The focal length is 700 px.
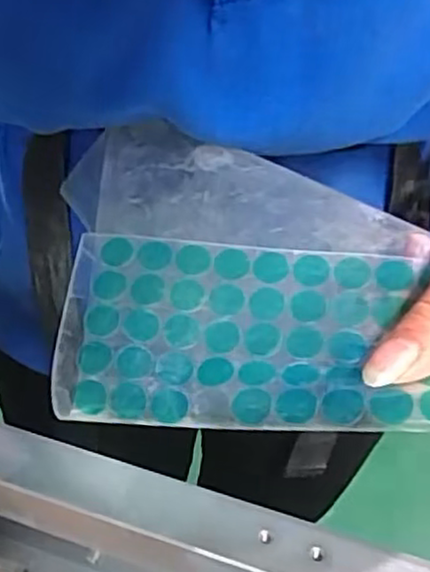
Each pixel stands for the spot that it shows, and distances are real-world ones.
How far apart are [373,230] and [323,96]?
0.165 feet

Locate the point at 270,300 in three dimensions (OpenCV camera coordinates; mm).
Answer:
(18, 5, 229)

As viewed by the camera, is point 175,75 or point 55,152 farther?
point 55,152

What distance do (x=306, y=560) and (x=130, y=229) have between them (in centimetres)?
12.6

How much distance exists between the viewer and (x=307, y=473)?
48.8 centimetres

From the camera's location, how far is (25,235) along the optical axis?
387 mm

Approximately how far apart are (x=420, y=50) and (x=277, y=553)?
0.17 m

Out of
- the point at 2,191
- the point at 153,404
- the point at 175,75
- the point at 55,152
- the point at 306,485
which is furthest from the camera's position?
the point at 306,485

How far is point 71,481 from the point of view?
0.23 m

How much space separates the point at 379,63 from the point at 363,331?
0.09 m

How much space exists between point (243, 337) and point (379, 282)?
4.6 cm

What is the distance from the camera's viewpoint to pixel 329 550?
21.3 centimetres

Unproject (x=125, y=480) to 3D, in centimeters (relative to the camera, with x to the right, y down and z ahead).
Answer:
(-3.1, 6.6, 23.5)

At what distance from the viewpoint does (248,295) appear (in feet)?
0.76

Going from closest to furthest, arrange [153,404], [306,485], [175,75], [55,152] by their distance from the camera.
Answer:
[153,404] → [175,75] → [55,152] → [306,485]

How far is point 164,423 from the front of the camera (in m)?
0.21

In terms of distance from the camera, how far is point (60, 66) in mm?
224

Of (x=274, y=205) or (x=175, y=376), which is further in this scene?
(x=274, y=205)

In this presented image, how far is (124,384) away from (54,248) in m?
0.18

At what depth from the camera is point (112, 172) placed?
0.26 meters

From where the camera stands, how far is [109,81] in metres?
0.23

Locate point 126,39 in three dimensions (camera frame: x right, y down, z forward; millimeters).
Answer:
(-28, -76, 224)

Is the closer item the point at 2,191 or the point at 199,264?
the point at 199,264
